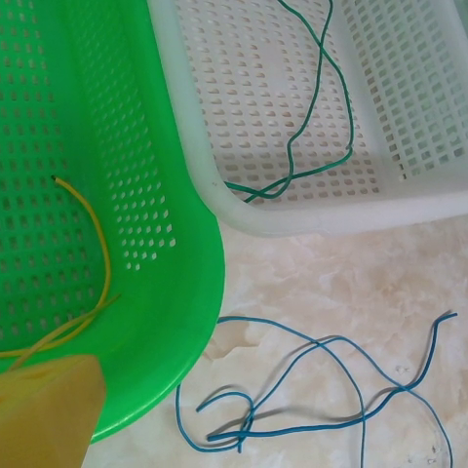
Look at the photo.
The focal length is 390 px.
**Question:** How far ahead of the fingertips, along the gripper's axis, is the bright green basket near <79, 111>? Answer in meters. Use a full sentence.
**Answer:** In the pointing direction, the distance still to close between the jaws and the bright green basket near <79, 111> is 0.188m.

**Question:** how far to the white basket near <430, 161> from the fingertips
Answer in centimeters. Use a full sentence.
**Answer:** Distance from the claw tips to the white basket near <430, 161> is estimated at 29.8cm.

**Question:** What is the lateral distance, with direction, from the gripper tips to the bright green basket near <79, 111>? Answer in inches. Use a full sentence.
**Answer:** The side-to-side move that centers the gripper on the bright green basket near <79, 111> is 5.5in left.

